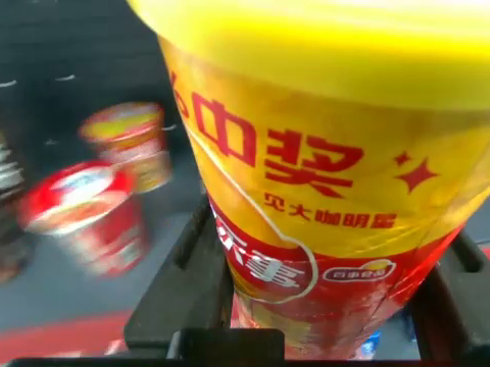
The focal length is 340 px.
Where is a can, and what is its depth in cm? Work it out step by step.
Position in the image: (80, 208)
Opposite edges: (45, 179), (146, 247)
Span in pixels = √((146 − 45)² + (247 − 179)²) = 122 px
True span ≈ 12.4 cm
Distance = focal length × true span / span in pixels = 340 × 12.4 / 122 = 34.6 cm
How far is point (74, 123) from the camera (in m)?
0.50
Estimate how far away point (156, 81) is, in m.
0.49
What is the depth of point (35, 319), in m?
0.35
